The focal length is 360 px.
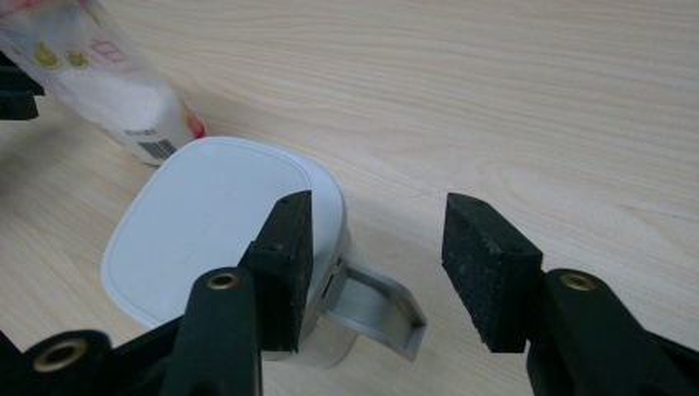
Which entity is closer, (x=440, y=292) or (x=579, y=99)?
(x=440, y=292)

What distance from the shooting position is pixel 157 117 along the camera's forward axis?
0.774 ft

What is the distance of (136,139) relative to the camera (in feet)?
0.81

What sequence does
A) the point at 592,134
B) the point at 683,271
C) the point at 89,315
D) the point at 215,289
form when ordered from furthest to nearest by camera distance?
the point at 89,315 → the point at 592,134 → the point at 683,271 → the point at 215,289

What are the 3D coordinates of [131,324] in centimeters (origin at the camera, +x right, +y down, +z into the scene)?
(-15.1, 8.8, 24.7)

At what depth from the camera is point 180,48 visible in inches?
15.47

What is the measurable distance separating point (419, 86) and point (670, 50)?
0.17 meters

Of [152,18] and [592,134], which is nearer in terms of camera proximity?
[592,134]

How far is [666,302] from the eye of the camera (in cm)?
18.2

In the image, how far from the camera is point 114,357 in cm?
5.7

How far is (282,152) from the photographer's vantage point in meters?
0.14

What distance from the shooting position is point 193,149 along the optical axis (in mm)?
148

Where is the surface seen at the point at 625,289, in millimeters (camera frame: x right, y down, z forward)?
(147, 49, 189)

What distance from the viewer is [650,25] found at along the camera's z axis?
26.5 cm

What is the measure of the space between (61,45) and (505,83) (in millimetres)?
285

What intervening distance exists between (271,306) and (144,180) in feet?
0.95

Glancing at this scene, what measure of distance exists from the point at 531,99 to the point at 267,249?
252 millimetres
